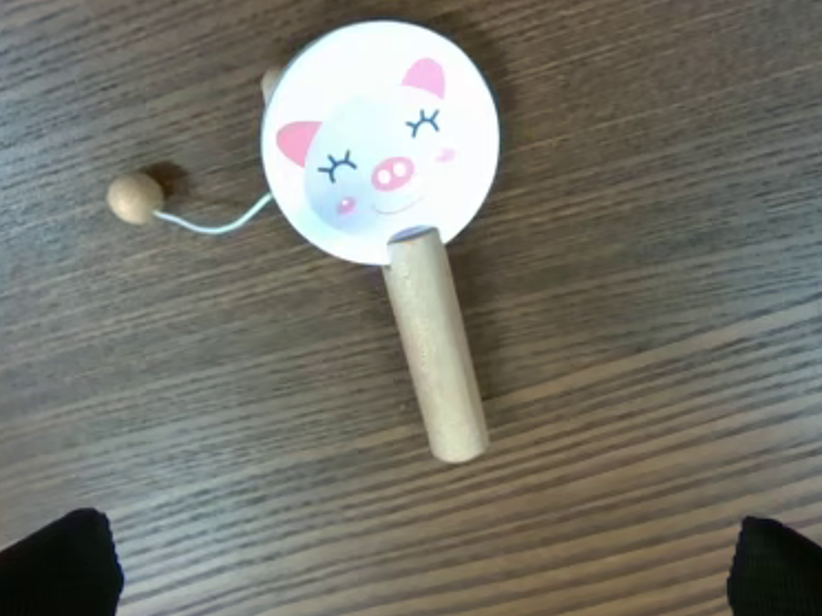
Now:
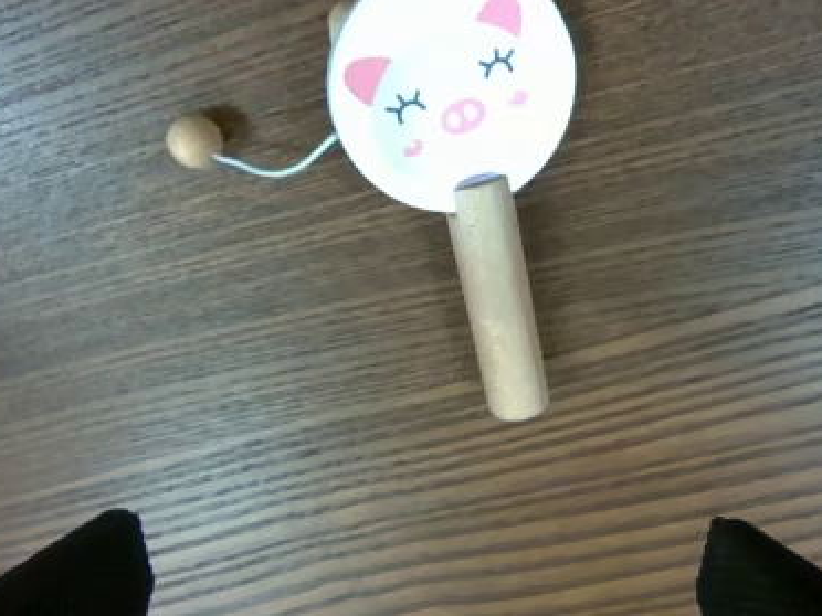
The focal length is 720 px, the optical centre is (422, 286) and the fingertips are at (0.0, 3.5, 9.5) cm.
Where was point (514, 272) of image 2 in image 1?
[449, 320]
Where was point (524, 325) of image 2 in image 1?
[461, 370]
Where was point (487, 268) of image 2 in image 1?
[422, 317]
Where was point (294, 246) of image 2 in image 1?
[237, 298]
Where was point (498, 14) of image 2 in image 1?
[422, 78]
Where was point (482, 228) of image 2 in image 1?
[416, 279]
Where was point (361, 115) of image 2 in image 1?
[294, 176]
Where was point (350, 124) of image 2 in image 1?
[284, 184]
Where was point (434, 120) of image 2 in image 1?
[365, 178]
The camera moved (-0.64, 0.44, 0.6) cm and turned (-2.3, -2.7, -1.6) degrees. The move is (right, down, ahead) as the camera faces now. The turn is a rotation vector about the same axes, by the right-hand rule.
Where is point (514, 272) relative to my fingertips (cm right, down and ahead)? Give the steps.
Match in image 1: (449, 320)
Lens distortion: small
Corrected for the turn = (449, 320) rotated by (2.3, 2.7, 1.6) degrees = (482, 292)
Parallax in x = 482 - 514 = -32 px
Pixels from centre = 482 - 422 = 60 px
Depth = (focal length * move right - pixels from centre * move ahead) / parallax = (720 * (-0.64) - 60 * 0.6) / (-32) = (-460.8 - 36) / (-32) = -496.8 / (-32) = 15.5 cm
Right of the camera = (x - centre x) * depth / focal length = (514 - 422) * 15.5 / 720 = 2.0 cm
Down from the camera = (y - centre y) * depth / focal length = (272 - 286) * 15.5 / 720 = -0.3 cm
From the fingertips = (right, down, depth) - fingertips = (2.0, -0.3, 15.5) - (0.0, 3.5, 9.5) = (2.0, -3.8, 6.0) cm
If I closed now, would that point be between the fingertips? no
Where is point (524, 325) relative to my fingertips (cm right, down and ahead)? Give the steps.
Match in image 1: (461, 370)
Lens distortion: small
Corrected for the turn = (461, 370) rotated by (2.3, 2.7, 1.6) degrees = (493, 343)
Parallax in x = 493 - 524 = -31 px
Pixels from centre = 493 - 422 = 71 px
Depth = (focal length * move right - pixels from centre * move ahead) / parallax = (720 * (-0.64) - 71 * 0.6) / (-31) = (-460.8 - 42.6) / (-31) = -503.4 / (-31) = 16.2 cm
Right of the camera = (x - centre x) * depth / focal length = (524 - 422) * 16.2 / 720 = 2.3 cm
Down from the camera = (y - centre y) * depth / focal length = (325 - 286) * 16.2 / 720 = 0.9 cm
From the fingertips = (right, down, depth) - fingertips = (2.3, 0.9, 16.2) - (0.0, 3.5, 9.5) = (2.3, -2.6, 6.7) cm
If I closed now, would that point be between the fingertips? no
